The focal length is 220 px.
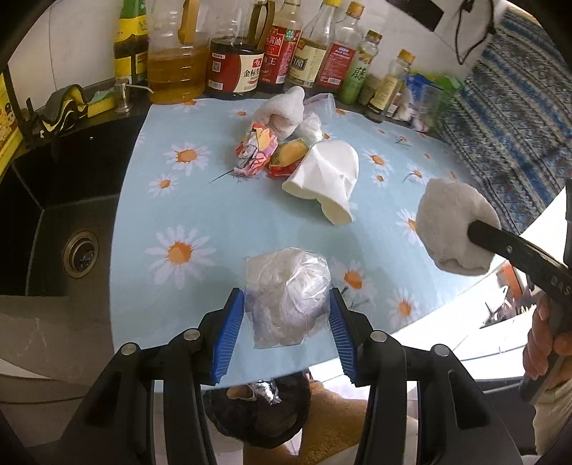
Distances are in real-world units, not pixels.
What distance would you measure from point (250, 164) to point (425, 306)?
0.891 ft

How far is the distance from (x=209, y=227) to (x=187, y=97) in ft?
0.911

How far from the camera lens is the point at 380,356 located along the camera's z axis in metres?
0.066

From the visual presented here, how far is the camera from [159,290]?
16.7cm

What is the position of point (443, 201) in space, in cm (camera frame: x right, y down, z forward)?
(12.2, -2.9, 13.9)

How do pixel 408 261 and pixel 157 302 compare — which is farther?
pixel 408 261

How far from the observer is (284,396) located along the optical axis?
473 mm

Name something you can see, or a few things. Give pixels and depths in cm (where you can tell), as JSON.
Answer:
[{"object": "white cloth", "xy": [282, 111], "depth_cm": 23.2}, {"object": "daisy-print table", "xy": [179, 215], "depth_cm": 20.6}, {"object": "black-lined bin", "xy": [257, 411], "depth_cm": 44.8}, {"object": "white paper napkin", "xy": [325, 179], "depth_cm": 21.8}, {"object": "black sink", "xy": [54, 222]}, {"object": "crumpled clear plastic bag", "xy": [286, 297]}]

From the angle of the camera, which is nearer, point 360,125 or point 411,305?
point 411,305

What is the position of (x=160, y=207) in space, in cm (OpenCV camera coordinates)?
(-13.4, -3.3, 20.5)

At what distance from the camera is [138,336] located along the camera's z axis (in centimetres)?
14.2

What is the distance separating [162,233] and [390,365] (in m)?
0.211

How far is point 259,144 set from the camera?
223 mm

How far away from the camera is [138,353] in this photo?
0.201 ft

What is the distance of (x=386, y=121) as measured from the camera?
0.465 meters

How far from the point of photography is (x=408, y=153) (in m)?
0.408

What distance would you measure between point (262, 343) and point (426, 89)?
68.0 cm

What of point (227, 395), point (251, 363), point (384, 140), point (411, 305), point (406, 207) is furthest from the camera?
point (227, 395)
